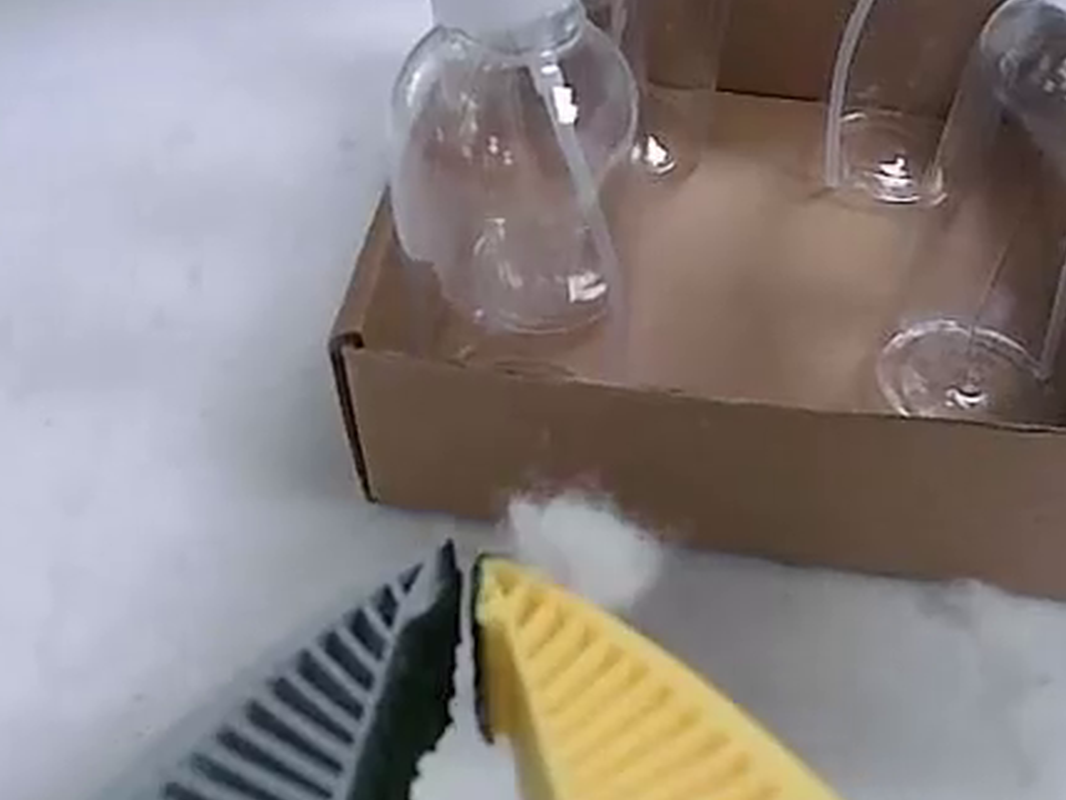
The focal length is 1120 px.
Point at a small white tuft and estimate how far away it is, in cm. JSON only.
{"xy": [580, 545], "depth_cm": 21.8}
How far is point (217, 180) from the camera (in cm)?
29.9
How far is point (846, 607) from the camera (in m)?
0.218
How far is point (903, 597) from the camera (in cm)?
21.9
